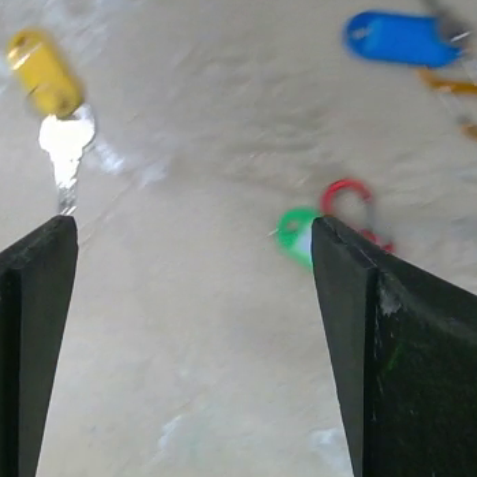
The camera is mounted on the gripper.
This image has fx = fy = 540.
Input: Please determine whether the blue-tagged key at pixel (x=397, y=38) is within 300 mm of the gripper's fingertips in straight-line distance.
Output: Yes
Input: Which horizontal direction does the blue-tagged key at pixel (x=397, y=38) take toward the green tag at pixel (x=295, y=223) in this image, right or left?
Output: left
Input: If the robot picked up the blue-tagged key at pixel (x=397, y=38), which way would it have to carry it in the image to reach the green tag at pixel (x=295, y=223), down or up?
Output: down
